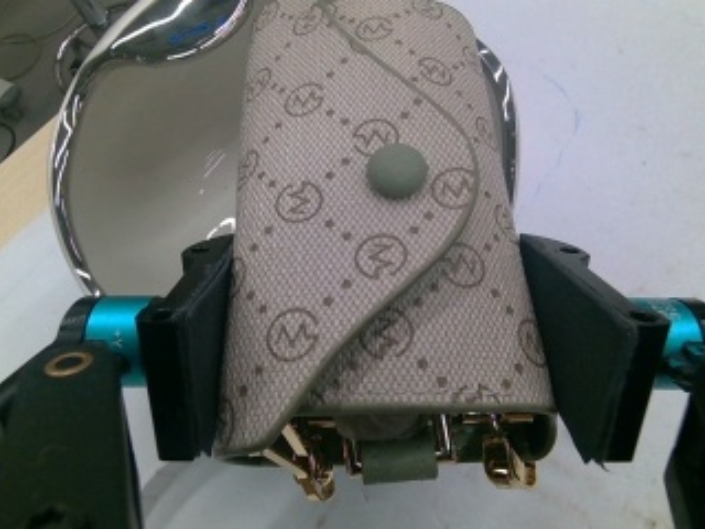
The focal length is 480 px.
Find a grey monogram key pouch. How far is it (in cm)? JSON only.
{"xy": [380, 325], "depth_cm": 6.8}
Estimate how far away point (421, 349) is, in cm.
6.8
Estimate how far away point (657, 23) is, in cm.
24.9
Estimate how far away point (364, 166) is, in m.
0.076
